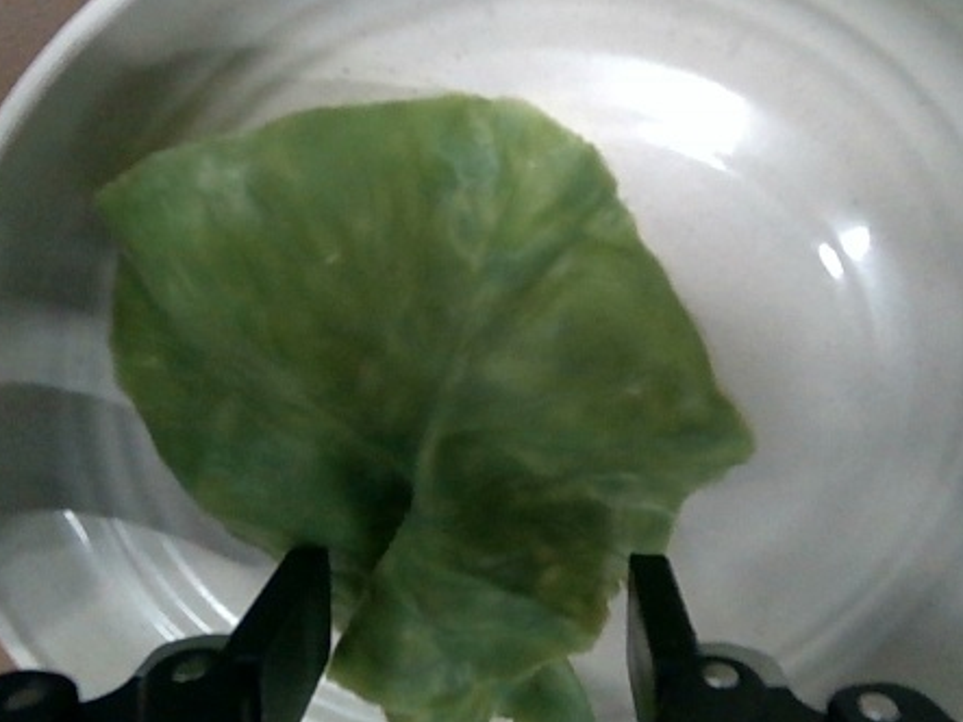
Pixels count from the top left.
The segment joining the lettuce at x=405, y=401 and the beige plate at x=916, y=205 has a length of four inches.
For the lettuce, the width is three inches.
